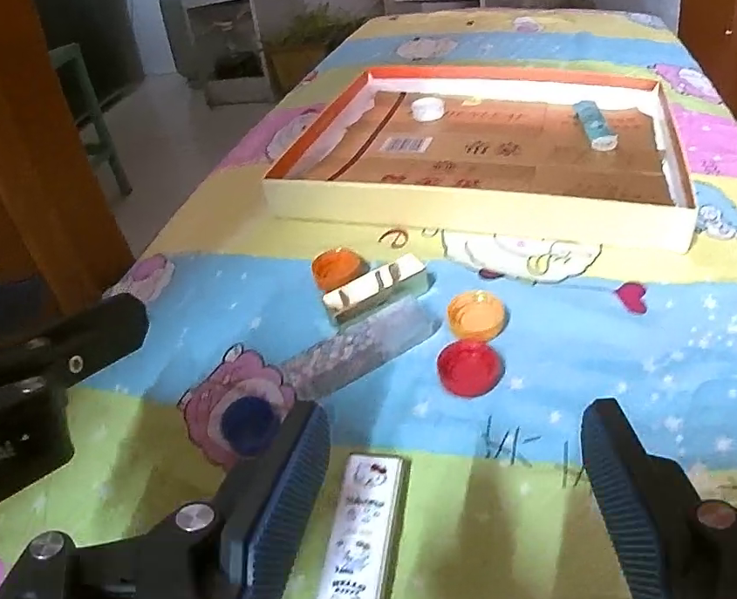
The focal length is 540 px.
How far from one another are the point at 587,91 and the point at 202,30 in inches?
74.49

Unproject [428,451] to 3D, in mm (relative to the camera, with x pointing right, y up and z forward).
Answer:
(26, -71, 241)

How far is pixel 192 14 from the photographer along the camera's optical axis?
1.81 m

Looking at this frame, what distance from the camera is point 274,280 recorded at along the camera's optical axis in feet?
1.14

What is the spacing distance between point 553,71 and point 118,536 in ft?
1.67

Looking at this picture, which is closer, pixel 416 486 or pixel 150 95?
pixel 416 486

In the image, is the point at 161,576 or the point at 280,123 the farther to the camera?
the point at 280,123

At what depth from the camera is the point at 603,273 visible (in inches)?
11.86

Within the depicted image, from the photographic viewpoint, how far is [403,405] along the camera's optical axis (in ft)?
0.86

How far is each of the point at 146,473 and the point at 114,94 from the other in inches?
114.07

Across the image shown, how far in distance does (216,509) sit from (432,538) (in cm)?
15.1

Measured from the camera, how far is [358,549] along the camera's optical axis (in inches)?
7.99

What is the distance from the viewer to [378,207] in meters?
0.36

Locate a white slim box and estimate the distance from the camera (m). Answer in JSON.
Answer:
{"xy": [365, 540], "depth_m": 0.205}

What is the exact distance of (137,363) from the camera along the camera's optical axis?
31.5 centimetres

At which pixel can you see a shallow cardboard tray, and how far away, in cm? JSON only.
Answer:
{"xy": [465, 216], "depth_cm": 34.1}

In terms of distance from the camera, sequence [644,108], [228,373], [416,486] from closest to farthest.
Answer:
1. [416,486]
2. [228,373]
3. [644,108]

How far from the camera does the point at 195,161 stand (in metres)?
1.75

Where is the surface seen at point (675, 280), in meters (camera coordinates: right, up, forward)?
(0.184, 0.010, 0.285)
